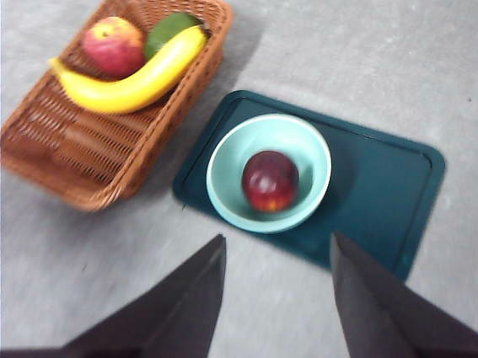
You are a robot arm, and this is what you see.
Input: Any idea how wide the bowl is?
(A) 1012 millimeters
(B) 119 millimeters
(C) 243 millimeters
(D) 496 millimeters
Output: (B) 119 millimeters
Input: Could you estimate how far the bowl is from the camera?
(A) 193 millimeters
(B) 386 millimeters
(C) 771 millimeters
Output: (B) 386 millimeters
